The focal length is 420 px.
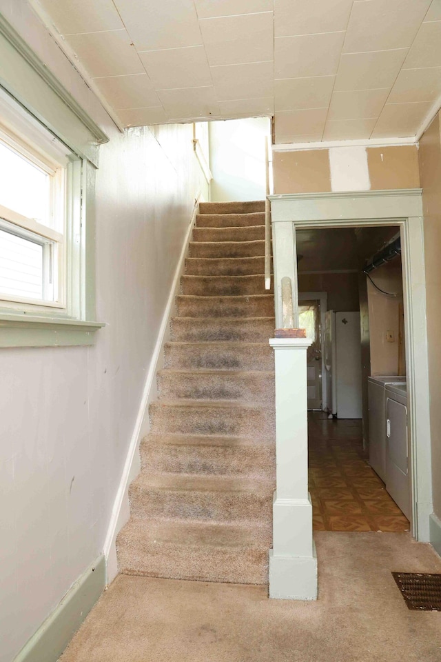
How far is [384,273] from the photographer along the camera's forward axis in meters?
4.15

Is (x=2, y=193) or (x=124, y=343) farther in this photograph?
(x=124, y=343)

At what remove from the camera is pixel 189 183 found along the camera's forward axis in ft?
15.1

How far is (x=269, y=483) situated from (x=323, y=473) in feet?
5.08

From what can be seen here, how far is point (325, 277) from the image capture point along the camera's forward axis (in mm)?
6680

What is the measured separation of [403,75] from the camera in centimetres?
187

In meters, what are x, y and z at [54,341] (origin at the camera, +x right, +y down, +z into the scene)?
(-0.61, 0.04, 1.53)

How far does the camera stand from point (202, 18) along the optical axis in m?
1.51

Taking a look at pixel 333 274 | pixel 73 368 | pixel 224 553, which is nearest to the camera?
pixel 73 368

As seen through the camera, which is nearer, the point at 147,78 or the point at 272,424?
the point at 147,78

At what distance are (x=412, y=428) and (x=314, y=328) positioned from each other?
15.3 feet

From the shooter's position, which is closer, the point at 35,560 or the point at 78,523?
the point at 35,560

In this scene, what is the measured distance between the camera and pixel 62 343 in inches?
62.6

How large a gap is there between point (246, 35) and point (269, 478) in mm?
2155

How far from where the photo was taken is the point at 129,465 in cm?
234

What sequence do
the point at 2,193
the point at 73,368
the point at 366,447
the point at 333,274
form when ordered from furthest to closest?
the point at 333,274 → the point at 366,447 → the point at 73,368 → the point at 2,193

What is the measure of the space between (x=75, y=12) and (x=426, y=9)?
4.10 feet

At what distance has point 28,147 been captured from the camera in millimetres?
1561

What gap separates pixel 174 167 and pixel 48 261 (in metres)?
2.46

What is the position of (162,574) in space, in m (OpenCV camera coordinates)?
(-0.29, 1.22, 2.10)

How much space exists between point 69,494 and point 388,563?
5.51ft

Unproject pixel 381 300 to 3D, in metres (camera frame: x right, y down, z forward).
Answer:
(1.62, -0.31, 4.21)

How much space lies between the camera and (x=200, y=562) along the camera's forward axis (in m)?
2.06
